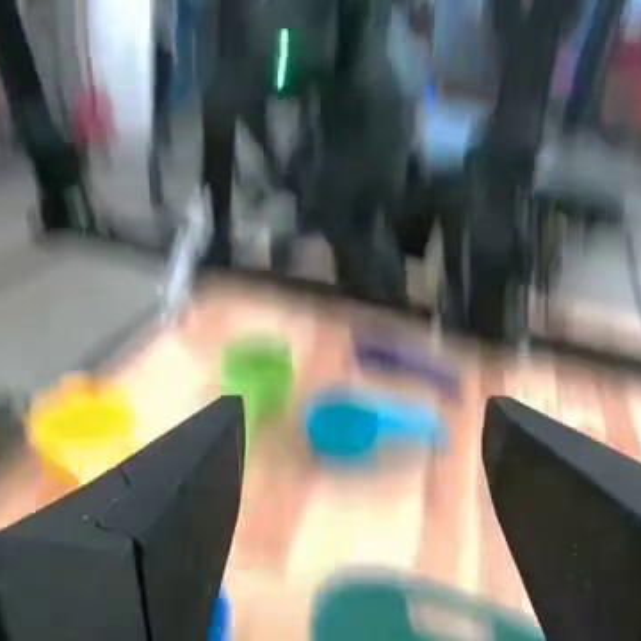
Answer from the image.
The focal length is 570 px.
Operator: Question for the scene: gripper goes 800 mm ahead in its facing direction — is the blue measuring cup located at 355,419 still beyond it?
Robot: No.
